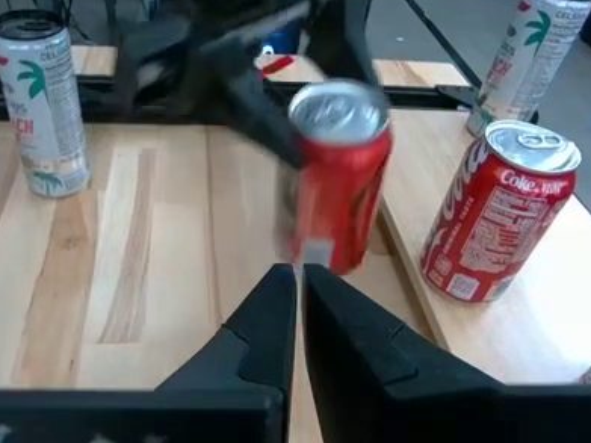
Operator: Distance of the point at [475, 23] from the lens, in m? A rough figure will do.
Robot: 3.21 m
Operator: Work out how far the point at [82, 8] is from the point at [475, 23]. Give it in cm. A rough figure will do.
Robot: 239 cm
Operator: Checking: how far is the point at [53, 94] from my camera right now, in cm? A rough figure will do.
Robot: 37 cm
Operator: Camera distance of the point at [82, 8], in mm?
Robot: 2384 mm
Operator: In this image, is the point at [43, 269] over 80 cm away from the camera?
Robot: no
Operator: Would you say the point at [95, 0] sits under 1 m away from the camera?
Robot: no
